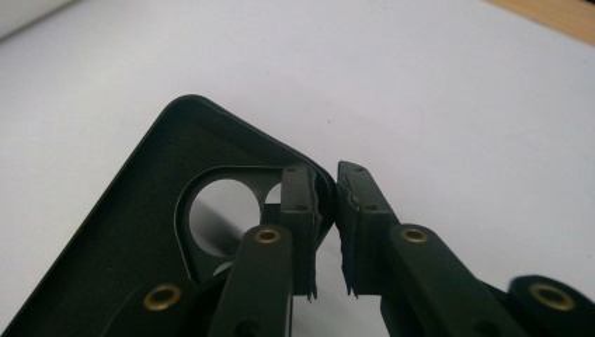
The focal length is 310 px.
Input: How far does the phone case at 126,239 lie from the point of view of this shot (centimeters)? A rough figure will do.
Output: About 9 centimeters
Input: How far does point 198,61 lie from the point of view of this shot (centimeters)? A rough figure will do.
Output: About 21 centimeters
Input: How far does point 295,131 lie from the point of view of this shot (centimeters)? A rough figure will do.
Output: About 19 centimeters
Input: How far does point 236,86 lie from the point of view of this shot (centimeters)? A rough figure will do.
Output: About 20 centimeters
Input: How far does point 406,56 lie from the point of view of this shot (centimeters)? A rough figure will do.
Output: About 22 centimeters
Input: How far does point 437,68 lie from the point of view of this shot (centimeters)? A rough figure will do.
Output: About 22 centimeters
